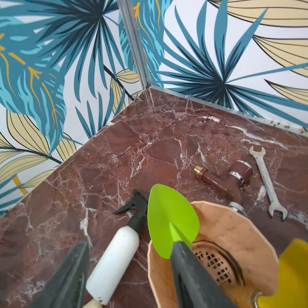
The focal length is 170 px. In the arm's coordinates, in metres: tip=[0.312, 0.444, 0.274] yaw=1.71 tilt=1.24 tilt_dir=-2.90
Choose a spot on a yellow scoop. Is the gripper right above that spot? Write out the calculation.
Yellow scoop: pixel (298, 274)
Where the gripper would land: (170, 292)
Error right in the picture: about 0.102 m
Error up in the picture: about -0.003 m
Picture right, in the arm's axes = (cos(yaw), sin(yaw)) = (cos(1.71), sin(1.71)) = (-0.139, 0.990)
Picture up, in the arm's axes = (-sin(yaw), cos(yaw)) = (-0.990, -0.139)
Move = error right * picture right + error up * picture up = 0.102 * (-0.139, 0.990) + (-0.003) * (-0.990, -0.139) = (-0.011, 0.101) m
New position = tip + move = (0.312, 0.444) + (-0.011, 0.101) = (0.301, 0.545) m
Length of the move = sqrt((-0.011)^2 + 0.101^2) = 0.102 m
Lined up (within 0.02 m)? 0.102 >= 0.02, so no
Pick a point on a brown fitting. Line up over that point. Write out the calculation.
Brown fitting: pixel (220, 185)
Where the gripper would land: (170, 292)
Error right in the picture: about 0.113 m
Error up in the picture: about 0.161 m
Picture right, in the arm's axes = (cos(yaw), sin(yaw)) = (cos(1.71), sin(1.71)) = (-0.139, 0.990)
Picture up, in the arm's axes = (-sin(yaw), cos(yaw)) = (-0.990, -0.139)
Move = error right * picture right + error up * picture up = 0.113 * (-0.139, 0.990) + 0.161 * (-0.990, -0.139) = (-0.175, 0.089) m
New position = tip + move = (0.312, 0.444) + (-0.175, 0.089) = (0.137, 0.533) m
Length of the move = sqrt((-0.175)^2 + 0.089^2) = 0.196 m
Lined up already (within 0.02 m)? 0.196 >= 0.02, so no
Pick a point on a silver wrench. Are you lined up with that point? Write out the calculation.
Silver wrench: pixel (265, 181)
Where the gripper would land: (170, 292)
Error right in the picture: about 0.199 m
Error up in the picture: about 0.163 m
Picture right, in the arm's axes = (cos(yaw), sin(yaw)) = (cos(1.71), sin(1.71)) = (-0.139, 0.990)
Picture up, in the arm's axes = (-sin(yaw), cos(yaw)) = (-0.990, -0.139)
Move = error right * picture right + error up * picture up = 0.199 * (-0.139, 0.990) + 0.163 * (-0.990, -0.139) = (-0.189, 0.174) m
New position = tip + move = (0.312, 0.444) + (-0.189, 0.174) = (0.123, 0.618) m
Length of the move = sqrt((-0.189)^2 + 0.174^2) = 0.257 m
Lined up (within 0.02 m)? 0.257 >= 0.02, so no
